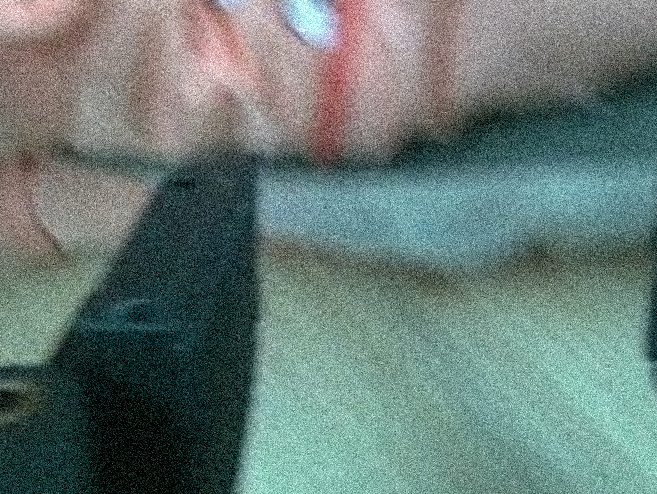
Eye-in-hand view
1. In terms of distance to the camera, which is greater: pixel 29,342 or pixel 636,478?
The farther one is pixel 29,342.
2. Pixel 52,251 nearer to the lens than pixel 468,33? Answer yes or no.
no
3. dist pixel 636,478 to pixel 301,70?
Just about 7.5 centimetres.
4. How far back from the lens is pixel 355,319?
The camera is 15.5 centimetres from pixel 355,319.
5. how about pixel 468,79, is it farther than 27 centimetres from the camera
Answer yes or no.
no
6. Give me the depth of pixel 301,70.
About 14.3 centimetres.
